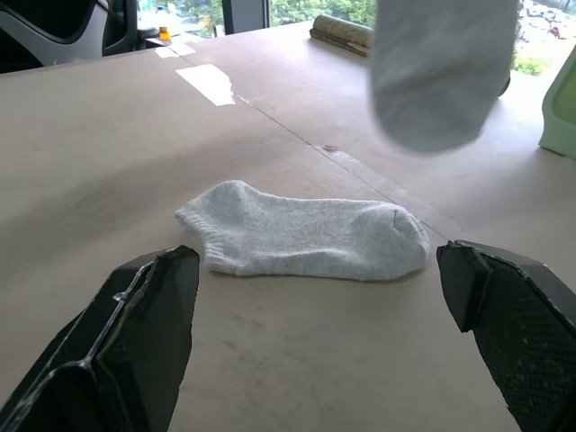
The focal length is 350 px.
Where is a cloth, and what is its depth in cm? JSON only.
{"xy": [253, 231], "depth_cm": 25.1}
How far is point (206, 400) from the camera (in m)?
0.166
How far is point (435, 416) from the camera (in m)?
0.137
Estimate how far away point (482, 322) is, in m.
0.083
